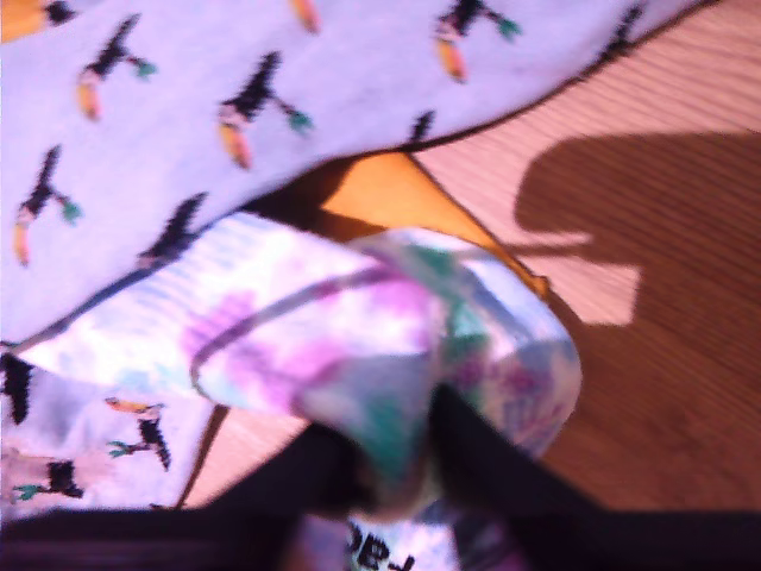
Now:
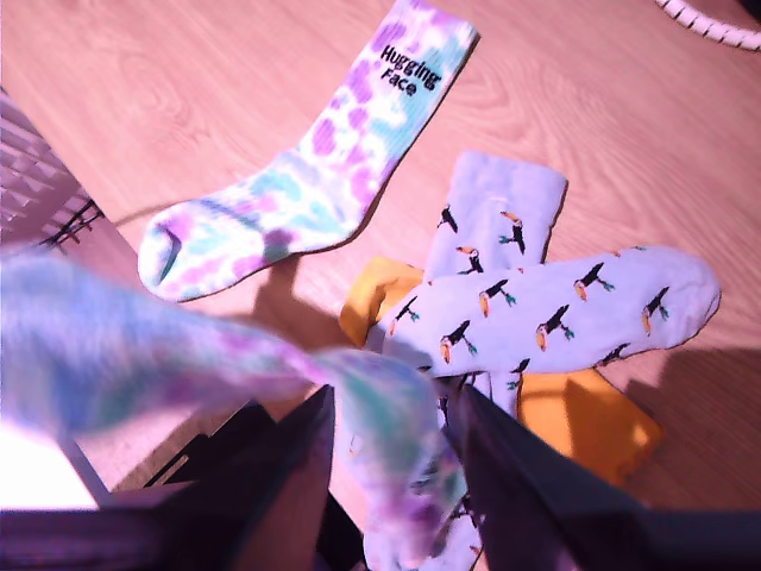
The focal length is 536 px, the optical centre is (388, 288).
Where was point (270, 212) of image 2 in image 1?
out of view
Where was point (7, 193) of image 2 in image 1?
out of view
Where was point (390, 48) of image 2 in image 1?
out of view
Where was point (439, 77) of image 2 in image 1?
out of view
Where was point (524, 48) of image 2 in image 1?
out of view
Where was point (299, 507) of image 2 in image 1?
on the gripper
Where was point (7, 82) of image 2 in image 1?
out of view
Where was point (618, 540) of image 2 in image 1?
on the gripper
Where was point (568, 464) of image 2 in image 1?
on the gripper
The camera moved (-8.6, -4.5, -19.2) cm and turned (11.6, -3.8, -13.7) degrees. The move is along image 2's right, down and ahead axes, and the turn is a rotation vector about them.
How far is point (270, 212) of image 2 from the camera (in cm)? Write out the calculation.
In image 1: out of view, so can't triangulate
Depth by eye: about 40.8 cm
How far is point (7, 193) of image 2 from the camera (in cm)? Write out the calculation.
In image 1: out of view, so can't triangulate
Depth by eye: about 114.7 cm
